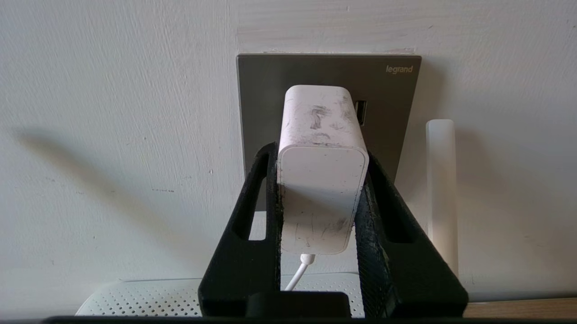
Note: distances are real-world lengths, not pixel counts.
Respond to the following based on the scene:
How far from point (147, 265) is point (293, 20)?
0.19m

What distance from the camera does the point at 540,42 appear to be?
140mm

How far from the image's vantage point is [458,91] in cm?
15.0

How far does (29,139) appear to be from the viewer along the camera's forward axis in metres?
0.16

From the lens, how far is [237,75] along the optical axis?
13.9 cm

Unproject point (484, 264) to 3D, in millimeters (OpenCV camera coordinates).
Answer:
(146, 74, 216)

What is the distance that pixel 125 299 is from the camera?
0.20 meters

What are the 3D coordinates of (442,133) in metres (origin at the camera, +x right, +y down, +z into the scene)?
(0.082, -0.017, 0.155)

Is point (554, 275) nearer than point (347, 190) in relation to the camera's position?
No

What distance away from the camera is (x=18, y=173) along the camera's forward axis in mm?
169

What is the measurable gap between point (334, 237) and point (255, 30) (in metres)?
0.10

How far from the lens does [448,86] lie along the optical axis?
149 mm

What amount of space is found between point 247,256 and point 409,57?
0.12 m

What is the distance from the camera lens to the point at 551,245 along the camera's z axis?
207mm

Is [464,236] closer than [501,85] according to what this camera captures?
No

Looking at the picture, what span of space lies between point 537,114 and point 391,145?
82 millimetres

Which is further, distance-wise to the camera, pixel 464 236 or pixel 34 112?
pixel 464 236

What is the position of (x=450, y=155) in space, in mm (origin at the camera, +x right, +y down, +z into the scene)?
(88, -6, 159)

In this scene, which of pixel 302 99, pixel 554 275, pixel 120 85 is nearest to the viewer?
pixel 302 99

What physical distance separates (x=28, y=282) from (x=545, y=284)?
0.39 meters

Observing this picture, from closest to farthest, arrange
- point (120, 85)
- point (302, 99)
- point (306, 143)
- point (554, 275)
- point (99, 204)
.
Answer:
point (306, 143) < point (302, 99) < point (120, 85) < point (99, 204) < point (554, 275)

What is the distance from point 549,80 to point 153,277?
0.898 ft

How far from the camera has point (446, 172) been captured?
16.2 centimetres
